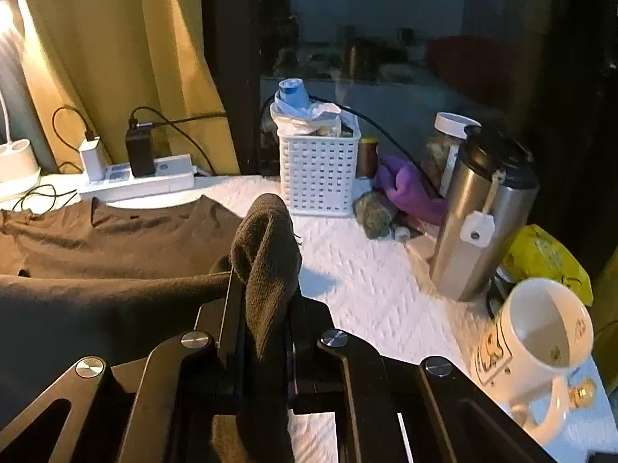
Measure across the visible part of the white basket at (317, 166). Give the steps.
Real span ≈ 9.2 cm
Opposite edges: (280, 164), (356, 164)
Span in the image = 356 - 280 = 76 px
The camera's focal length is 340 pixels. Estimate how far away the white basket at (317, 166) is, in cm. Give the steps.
Distance = focal length * real span / span in the image = 340 * 9.2 / 76 = 41.2 cm
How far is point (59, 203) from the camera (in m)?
0.467
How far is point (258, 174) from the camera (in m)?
0.531
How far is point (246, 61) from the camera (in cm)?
46.8
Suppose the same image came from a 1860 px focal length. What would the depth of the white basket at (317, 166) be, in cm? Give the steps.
Distance = focal length * real span / span in the image = 1860 * 9.2 / 76 = 225.2 cm
